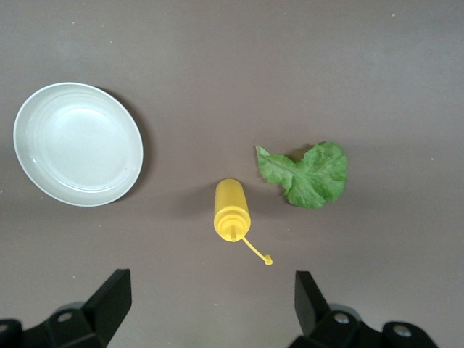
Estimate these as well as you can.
Q1. If I push the green lettuce leaf from its left side, will it move toward the centre or away from the centre of the photo?
A1. away from the centre

Q2. A speaker who always confuses left and right asks for 'the left one' of the green lettuce leaf and the yellow squeeze bottle @ (230,209) in this picture. Which do they actually want, the green lettuce leaf or the yellow squeeze bottle @ (230,209)?
A2. the green lettuce leaf

Q3. Moving the beige plate @ (77,143) which way, right or left, would make it less off-centre in the picture?
A3. right

Q4. If one sentence says the beige plate @ (77,143) is not left of centre and another says the beige plate @ (77,143) is not right of centre, which sentence is wrong, the first or the second?
A4. the first

